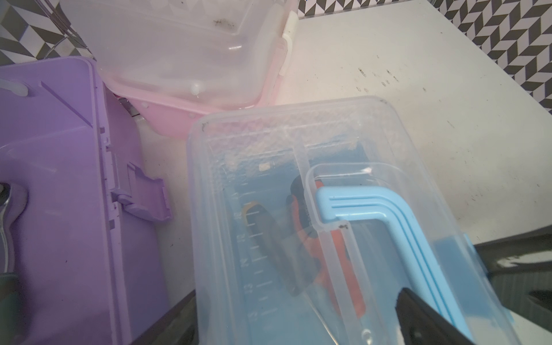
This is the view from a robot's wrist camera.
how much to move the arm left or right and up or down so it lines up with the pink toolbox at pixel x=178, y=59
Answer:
9.5 cm left / 10.0 cm up
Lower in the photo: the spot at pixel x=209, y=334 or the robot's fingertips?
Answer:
the spot at pixel x=209, y=334
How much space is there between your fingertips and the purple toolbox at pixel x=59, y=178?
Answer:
~29.1 cm
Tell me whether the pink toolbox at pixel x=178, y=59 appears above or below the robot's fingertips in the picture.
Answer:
above
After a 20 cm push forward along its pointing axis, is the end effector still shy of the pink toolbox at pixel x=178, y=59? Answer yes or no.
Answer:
no
